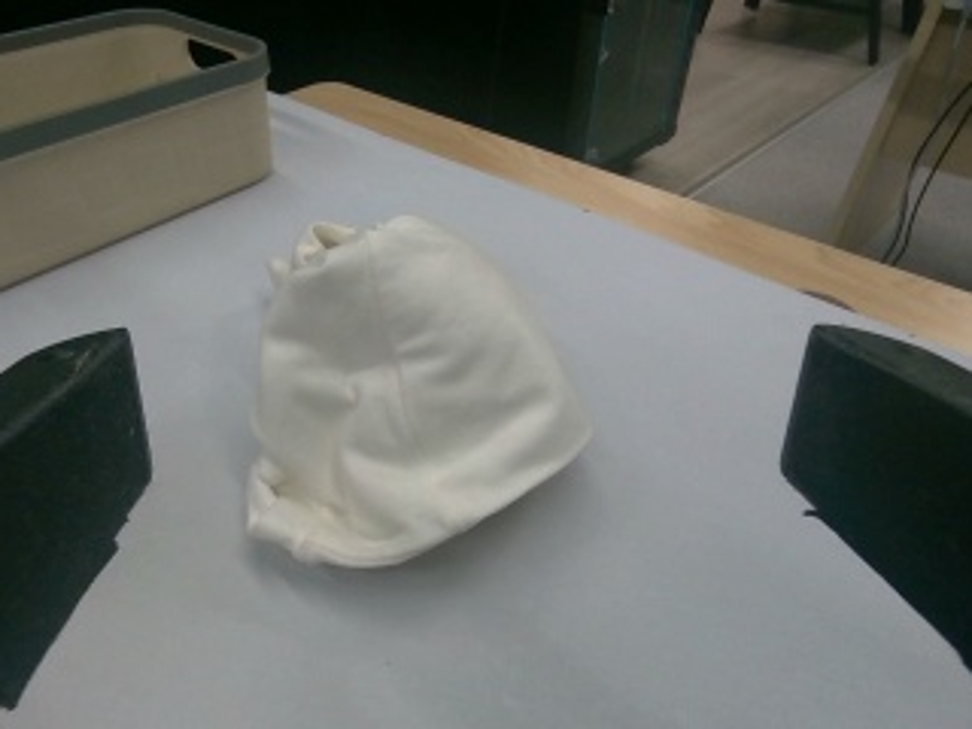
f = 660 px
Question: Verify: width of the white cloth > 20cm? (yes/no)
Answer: No

